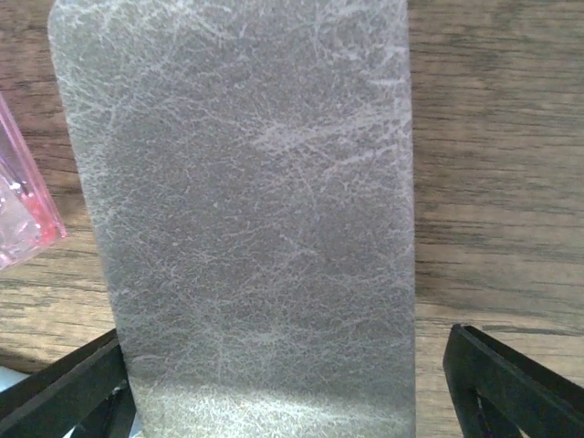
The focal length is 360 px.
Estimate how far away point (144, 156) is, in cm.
6.8
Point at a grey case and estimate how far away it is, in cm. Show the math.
Pixel: (240, 130)
Endpoints: (92, 219), (413, 217)
Apparent span = √((413 - 92)² + (219 - 217)²) = 321 px
Actual span ≈ 6.3 cm
Depth = focal length · actual span / apparent span = 360 · 6.3 / 321 = 7.1 cm
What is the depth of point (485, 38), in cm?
8.8
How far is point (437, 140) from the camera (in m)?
0.096
